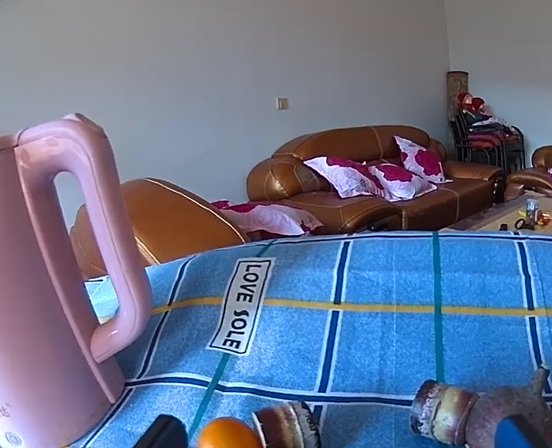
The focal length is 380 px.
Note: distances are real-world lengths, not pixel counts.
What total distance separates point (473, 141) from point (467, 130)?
156 millimetres

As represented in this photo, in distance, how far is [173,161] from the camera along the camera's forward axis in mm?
2277

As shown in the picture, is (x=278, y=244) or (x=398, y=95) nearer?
(x=278, y=244)

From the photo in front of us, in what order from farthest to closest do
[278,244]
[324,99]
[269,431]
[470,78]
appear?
[470,78], [324,99], [278,244], [269,431]

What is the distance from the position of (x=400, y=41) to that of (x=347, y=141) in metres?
1.604

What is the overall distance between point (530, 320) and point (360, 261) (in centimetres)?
15.0

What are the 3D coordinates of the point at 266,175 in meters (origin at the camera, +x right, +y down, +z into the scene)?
(-0.069, -0.324, 2.461)

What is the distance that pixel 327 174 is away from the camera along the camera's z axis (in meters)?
2.297

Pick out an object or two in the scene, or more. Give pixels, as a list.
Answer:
- tall pink kettle [13, 286]

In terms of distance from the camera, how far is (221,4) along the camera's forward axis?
2.294 metres

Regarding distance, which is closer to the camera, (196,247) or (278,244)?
(278,244)

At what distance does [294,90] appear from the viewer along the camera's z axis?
275.0 centimetres

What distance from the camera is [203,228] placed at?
1.035 m

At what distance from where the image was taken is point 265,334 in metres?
0.274

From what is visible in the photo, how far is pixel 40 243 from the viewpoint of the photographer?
0.215 meters

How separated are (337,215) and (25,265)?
178.4 centimetres

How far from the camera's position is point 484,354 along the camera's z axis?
0.725 feet

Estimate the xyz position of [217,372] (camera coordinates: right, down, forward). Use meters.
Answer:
(-0.045, 0.106, 0.254)
